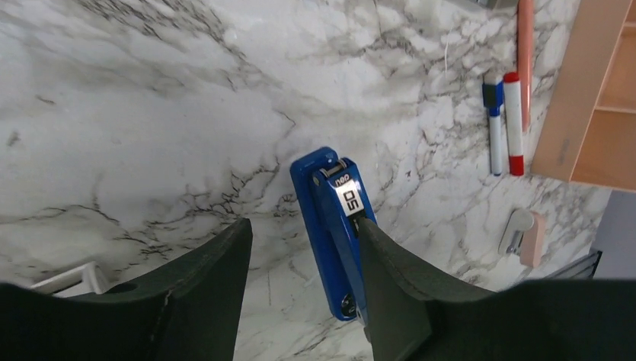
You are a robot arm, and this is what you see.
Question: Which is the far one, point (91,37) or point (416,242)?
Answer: point (416,242)

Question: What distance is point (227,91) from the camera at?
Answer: 6.7 inches

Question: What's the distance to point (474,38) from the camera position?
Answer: 10.5 inches

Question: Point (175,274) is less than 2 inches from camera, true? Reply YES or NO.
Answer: NO

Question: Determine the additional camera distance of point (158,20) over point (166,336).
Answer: 3.3 inches

